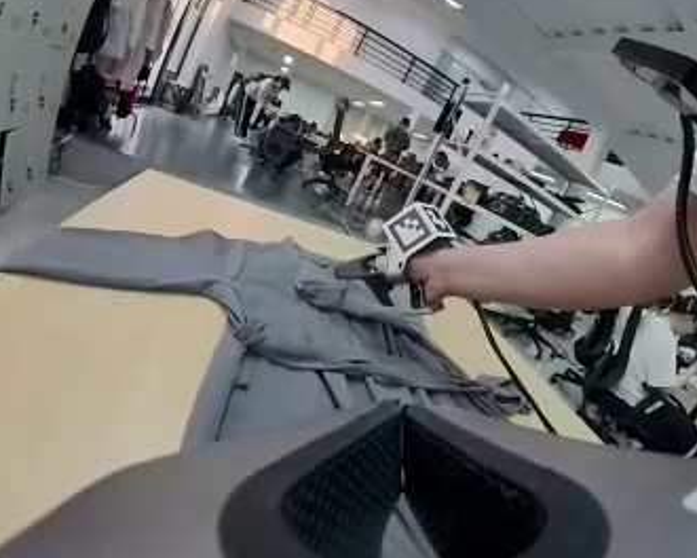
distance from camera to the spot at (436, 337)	0.66 meters.
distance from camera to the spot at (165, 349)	0.35 meters.
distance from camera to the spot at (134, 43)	2.10 meters.
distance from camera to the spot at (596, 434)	1.58 meters.
